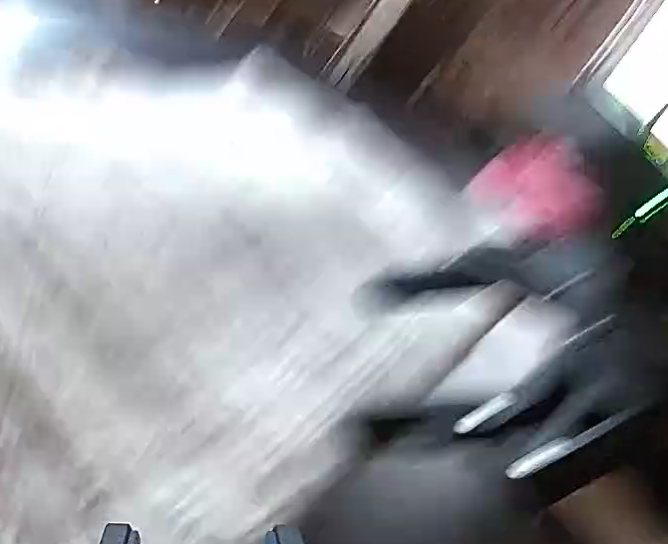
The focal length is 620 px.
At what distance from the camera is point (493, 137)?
2879 millimetres

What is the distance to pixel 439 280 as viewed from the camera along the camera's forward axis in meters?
0.224

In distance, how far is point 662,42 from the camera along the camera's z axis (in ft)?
8.740

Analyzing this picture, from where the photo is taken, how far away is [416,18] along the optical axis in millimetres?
2840

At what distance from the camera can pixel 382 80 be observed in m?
2.894

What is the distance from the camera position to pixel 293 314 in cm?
25.2

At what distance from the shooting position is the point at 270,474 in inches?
7.18

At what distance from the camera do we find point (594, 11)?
2.660m

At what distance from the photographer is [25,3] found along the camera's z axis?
435 millimetres
